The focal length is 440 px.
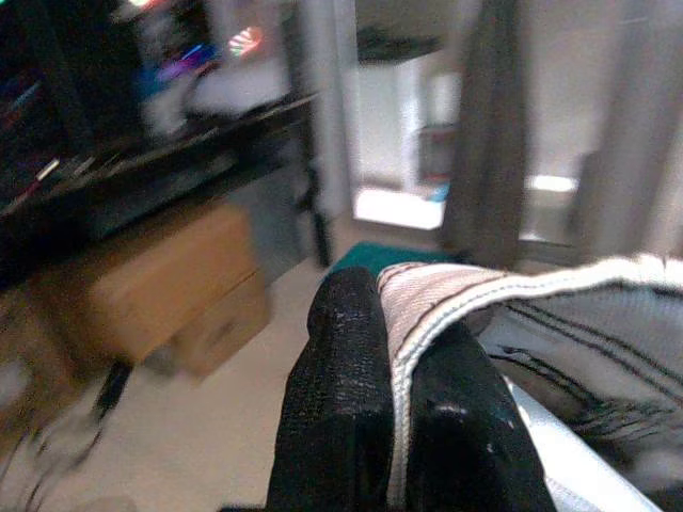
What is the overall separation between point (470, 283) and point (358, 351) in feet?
0.072

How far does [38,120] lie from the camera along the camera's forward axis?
857 mm

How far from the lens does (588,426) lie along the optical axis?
97mm

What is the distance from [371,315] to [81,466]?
1.152 meters

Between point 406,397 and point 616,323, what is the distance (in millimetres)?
40

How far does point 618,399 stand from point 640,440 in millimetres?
14

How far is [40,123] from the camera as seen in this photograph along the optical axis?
2.813ft

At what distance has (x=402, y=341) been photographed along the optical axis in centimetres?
6.5

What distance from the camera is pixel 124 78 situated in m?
0.906

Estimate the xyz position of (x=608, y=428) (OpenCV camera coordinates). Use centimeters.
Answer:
(5.8, 3.8, 9.5)

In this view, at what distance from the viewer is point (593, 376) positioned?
0.291 feet

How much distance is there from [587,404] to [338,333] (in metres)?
0.065

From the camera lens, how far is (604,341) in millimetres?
79

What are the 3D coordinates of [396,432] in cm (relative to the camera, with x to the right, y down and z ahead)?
(0.7, 2.4, 5.9)

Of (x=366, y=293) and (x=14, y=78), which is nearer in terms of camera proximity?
(x=366, y=293)

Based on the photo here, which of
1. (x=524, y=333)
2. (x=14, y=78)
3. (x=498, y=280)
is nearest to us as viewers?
(x=498, y=280)

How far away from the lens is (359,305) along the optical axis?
0.071 metres

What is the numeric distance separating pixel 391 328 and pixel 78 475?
1.143m

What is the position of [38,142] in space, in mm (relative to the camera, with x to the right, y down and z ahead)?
(-620, -229, 866)

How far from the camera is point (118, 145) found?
2.975 ft

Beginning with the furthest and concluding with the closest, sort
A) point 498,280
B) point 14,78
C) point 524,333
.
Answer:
point 14,78
point 524,333
point 498,280

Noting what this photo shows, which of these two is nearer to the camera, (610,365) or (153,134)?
(610,365)

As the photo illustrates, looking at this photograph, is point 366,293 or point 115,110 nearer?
point 366,293
